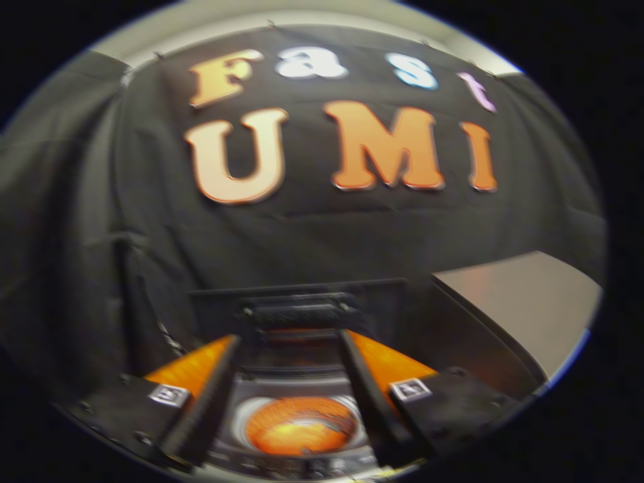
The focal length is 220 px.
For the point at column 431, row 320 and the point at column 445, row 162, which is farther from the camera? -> The point at column 445, row 162
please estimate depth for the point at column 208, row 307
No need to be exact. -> 14 in
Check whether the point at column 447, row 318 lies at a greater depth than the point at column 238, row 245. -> No
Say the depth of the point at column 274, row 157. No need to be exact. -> 24 in
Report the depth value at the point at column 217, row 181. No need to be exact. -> 24 in
